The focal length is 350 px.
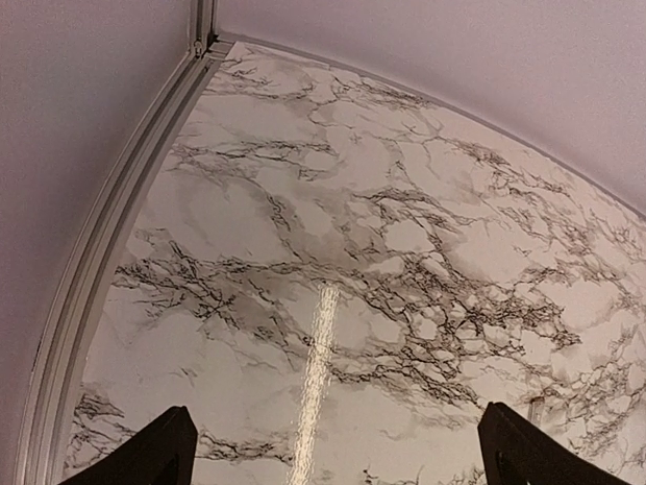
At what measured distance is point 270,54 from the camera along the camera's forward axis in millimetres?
436

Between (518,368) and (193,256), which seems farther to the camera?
(518,368)

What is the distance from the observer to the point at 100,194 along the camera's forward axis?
308mm

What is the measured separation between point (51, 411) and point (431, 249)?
0.399 m

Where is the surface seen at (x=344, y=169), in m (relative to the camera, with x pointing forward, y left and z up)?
(0.381, -0.023, 0.080)

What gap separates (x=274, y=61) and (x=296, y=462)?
46.4cm

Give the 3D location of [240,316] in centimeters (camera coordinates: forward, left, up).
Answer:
(28.8, 7.0, -6.2)

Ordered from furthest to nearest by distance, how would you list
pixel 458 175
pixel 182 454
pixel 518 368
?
pixel 458 175
pixel 518 368
pixel 182 454

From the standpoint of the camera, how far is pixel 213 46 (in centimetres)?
42.8

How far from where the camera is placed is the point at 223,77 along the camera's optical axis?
1.306 ft

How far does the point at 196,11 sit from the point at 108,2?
205 mm

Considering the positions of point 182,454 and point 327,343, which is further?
point 327,343

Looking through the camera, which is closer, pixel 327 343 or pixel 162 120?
pixel 327 343

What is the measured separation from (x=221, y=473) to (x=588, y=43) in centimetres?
65.7

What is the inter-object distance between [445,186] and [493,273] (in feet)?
0.398

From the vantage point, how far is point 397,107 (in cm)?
45.1

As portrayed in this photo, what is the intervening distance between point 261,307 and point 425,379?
16.6 centimetres

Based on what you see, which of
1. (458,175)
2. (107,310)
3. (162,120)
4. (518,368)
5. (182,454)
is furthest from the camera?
(458,175)

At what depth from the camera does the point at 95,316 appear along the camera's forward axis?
0.254 m

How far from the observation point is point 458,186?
41.9 cm

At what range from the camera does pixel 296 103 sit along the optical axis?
0.407 m

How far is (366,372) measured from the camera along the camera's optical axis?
0.964 ft

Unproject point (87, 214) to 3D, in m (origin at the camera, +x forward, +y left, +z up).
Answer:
(0.301, 0.239, 0.029)
